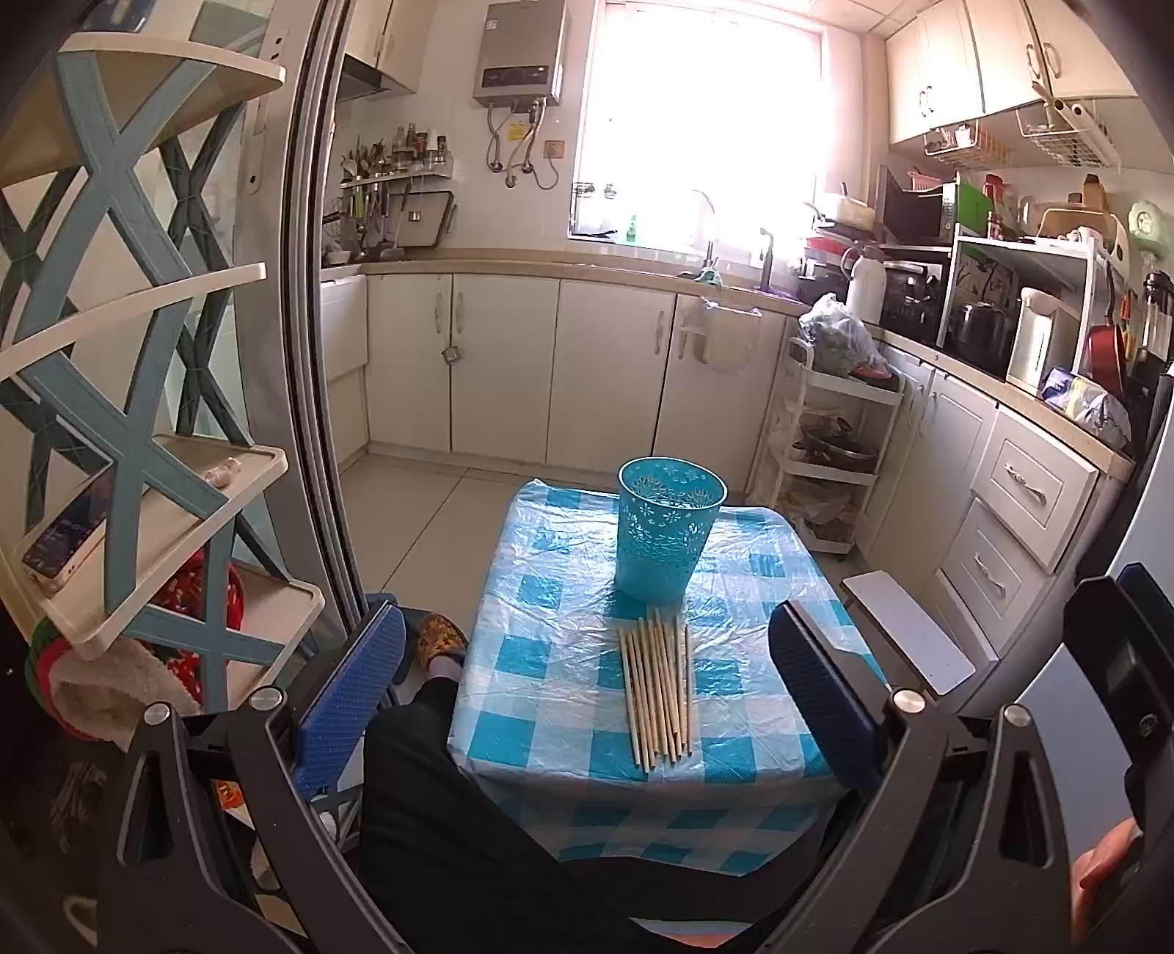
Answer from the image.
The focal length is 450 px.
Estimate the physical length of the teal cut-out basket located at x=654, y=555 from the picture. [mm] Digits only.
193
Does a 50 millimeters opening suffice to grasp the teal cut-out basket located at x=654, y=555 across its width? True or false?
false
